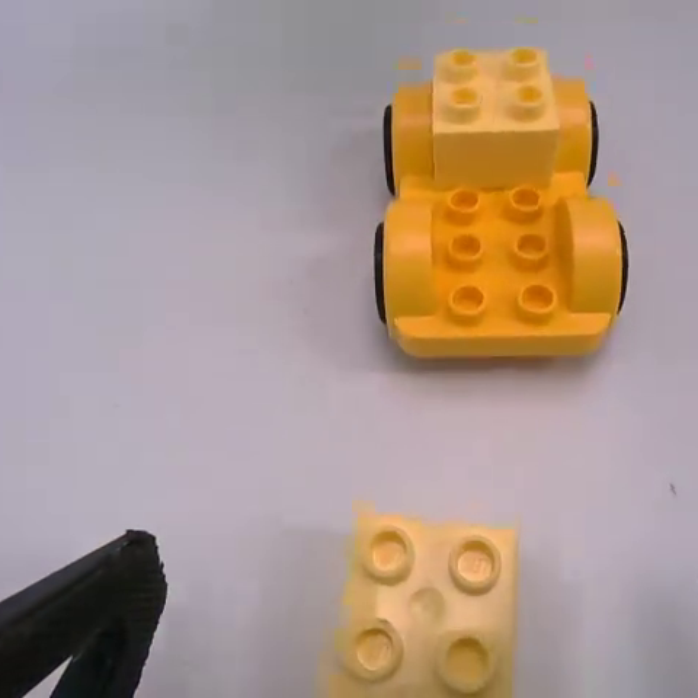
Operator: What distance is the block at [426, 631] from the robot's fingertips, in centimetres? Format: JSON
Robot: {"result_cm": 1.5}
